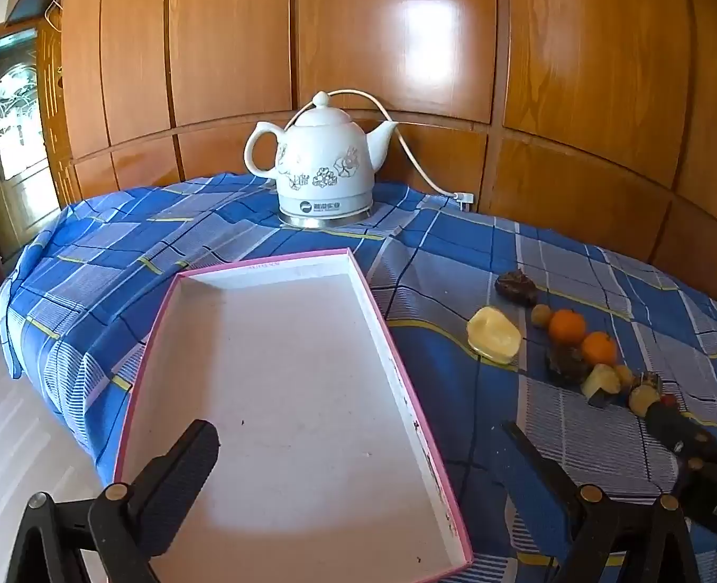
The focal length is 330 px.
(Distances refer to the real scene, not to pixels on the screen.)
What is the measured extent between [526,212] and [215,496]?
62.5 cm

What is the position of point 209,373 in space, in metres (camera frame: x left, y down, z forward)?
(0.119, 0.063, 0.234)

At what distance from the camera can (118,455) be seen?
0.138 m

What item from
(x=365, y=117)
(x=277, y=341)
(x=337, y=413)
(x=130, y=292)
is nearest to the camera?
(x=337, y=413)

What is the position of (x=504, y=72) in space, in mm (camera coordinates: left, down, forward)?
(-248, -383, 423)

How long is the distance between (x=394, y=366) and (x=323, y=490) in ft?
0.316

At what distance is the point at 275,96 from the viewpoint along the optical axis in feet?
1.919

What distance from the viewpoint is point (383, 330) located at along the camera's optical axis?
0.237 m

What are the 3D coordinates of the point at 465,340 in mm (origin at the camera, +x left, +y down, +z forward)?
(-94, 42, 273)

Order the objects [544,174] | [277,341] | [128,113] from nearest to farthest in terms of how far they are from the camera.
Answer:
1. [277,341]
2. [544,174]
3. [128,113]

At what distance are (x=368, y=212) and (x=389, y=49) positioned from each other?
0.319 meters

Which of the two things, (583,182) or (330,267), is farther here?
(583,182)

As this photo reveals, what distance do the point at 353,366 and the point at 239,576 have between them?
0.171 meters

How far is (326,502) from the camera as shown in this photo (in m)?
0.156

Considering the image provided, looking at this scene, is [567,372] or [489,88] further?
[489,88]

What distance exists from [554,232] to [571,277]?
170 millimetres

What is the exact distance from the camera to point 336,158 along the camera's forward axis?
420 millimetres

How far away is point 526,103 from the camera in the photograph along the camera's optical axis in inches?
17.20

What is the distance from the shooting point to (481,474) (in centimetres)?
16.1

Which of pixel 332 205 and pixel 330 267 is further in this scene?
pixel 332 205

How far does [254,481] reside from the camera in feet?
0.538

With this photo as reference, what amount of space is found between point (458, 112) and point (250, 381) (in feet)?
1.760

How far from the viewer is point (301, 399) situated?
0.716 feet
